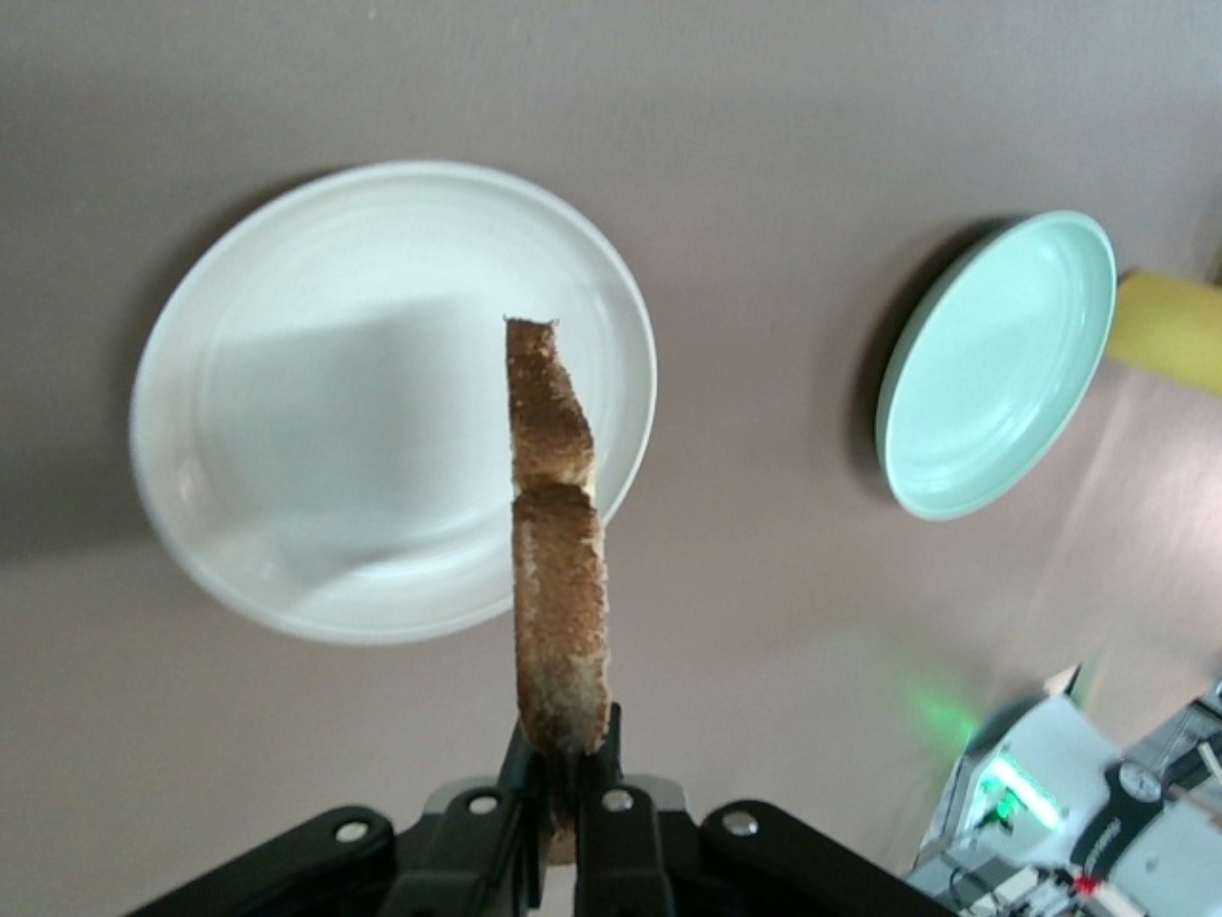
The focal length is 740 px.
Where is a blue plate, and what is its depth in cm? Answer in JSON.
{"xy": [995, 362], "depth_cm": 47.8}
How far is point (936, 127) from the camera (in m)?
0.372
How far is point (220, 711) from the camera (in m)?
0.325
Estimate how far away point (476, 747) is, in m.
0.417
